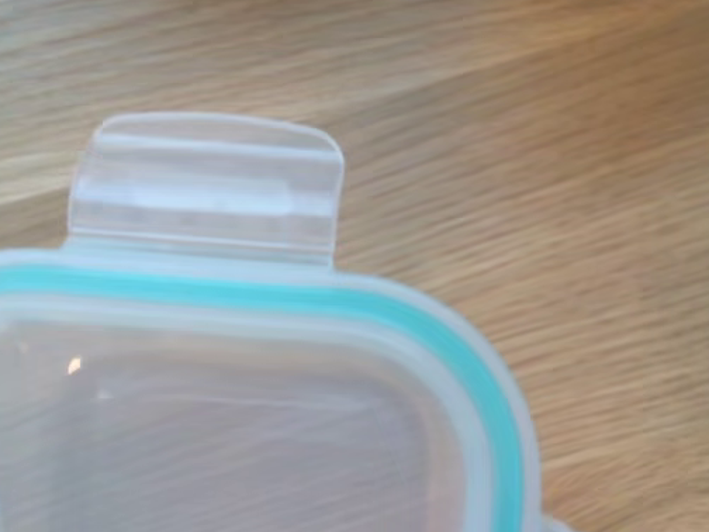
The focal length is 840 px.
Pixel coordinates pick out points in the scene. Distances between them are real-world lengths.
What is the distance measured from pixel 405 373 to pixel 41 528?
99mm

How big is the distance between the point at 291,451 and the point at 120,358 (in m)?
0.049

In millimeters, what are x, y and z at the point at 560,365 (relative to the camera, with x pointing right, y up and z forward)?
(52, -25, 209)

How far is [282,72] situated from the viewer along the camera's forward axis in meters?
0.219

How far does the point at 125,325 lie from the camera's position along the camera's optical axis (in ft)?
0.705

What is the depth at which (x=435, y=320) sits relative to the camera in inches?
8.34

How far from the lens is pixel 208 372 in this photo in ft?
0.700

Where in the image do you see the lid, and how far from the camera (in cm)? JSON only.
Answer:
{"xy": [204, 442], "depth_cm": 21.2}

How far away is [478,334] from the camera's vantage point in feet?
0.692

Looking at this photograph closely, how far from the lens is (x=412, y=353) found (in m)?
0.212

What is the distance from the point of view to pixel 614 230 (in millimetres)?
210

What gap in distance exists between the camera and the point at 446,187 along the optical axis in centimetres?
21.4

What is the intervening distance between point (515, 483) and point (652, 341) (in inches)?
1.93

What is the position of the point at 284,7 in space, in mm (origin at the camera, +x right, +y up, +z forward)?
(-18, 66, 220)

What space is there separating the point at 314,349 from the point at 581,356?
0.067 metres
